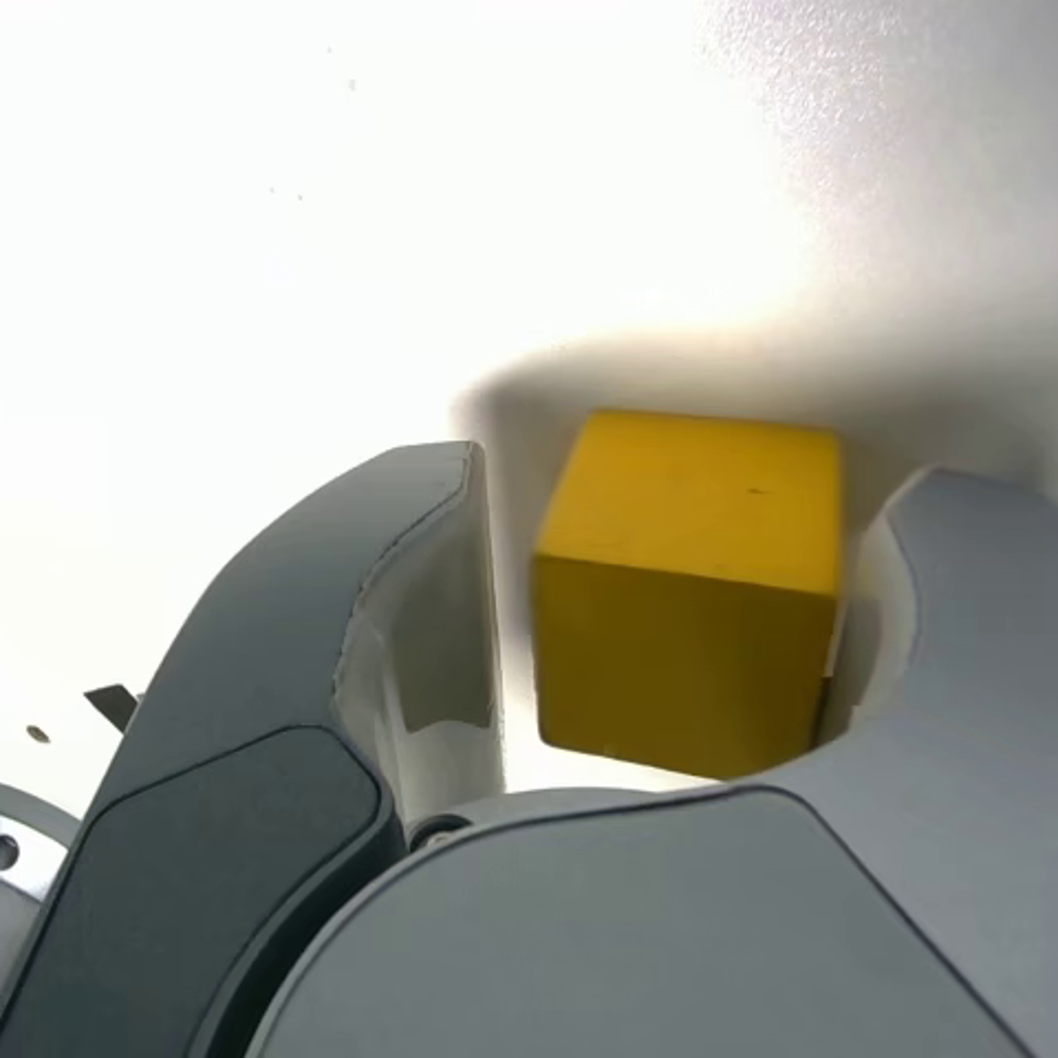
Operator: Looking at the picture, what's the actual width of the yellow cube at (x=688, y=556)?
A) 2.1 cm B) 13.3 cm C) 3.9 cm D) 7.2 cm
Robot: C
